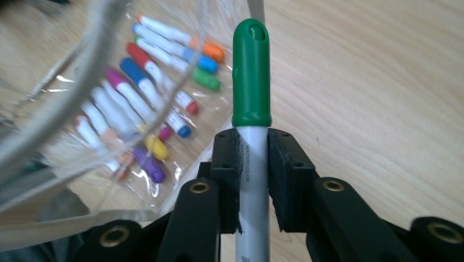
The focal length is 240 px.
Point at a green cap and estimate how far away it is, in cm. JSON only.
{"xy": [250, 76], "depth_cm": 10.9}
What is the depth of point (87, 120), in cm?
27.9
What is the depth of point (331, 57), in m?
0.284
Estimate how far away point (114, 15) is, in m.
0.335
